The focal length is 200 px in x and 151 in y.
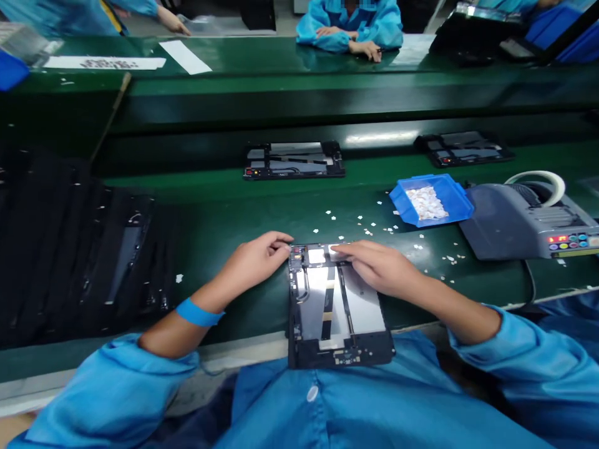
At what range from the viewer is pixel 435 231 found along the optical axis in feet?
1.359

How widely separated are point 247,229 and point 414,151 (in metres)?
0.512

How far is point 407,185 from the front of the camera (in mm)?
427

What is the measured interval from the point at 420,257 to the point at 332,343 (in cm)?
26.4

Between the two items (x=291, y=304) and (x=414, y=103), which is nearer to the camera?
(x=291, y=304)

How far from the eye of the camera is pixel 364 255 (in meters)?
0.270

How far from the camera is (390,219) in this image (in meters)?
0.427

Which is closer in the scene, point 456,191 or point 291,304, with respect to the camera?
point 291,304

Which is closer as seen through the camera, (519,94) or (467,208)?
(467,208)

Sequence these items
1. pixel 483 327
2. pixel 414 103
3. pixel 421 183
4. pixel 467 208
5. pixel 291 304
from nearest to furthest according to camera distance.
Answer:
pixel 483 327, pixel 291 304, pixel 467 208, pixel 421 183, pixel 414 103

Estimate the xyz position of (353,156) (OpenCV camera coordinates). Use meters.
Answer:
(0.144, -0.238, 0.515)

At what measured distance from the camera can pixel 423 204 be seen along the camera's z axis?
1.411ft

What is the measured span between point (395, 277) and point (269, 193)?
33.7 centimetres

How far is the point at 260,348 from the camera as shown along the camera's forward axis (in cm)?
32.8

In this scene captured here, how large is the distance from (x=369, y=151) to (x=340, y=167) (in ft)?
0.411

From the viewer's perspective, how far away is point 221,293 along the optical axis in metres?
0.272

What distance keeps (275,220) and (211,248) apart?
141mm

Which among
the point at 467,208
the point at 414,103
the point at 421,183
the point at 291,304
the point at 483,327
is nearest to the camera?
the point at 483,327

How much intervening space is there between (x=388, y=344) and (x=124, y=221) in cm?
46.3

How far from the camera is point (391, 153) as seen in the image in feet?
1.696

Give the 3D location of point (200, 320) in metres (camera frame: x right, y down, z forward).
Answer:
(-0.124, 0.160, 0.265)

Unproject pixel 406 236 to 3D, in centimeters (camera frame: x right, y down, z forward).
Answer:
(23.2, 3.5, 40.8)

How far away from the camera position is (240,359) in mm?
323
